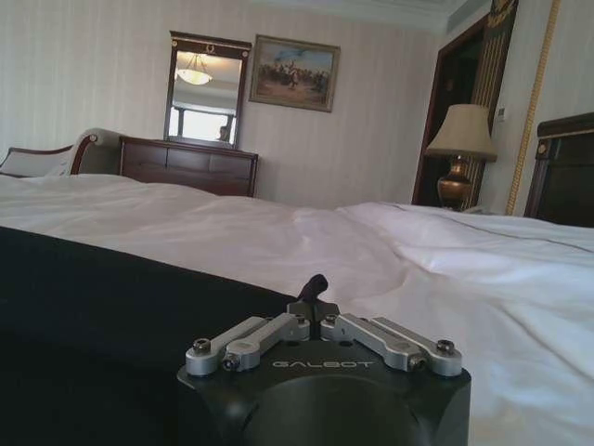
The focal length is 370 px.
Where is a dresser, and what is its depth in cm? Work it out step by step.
Location: (215, 171)
Edges: (122, 158), (255, 176)
Size in pixels = √((255 - 122)² + (176 - 158)²) = 134 px
Real size ≈ 112.3 cm
Depth = focal length · real size / size in pixels = 370 · 112.3 / 134 = 310.1 cm
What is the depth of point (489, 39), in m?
2.542
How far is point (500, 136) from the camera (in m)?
2.316
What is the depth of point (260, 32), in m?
3.382
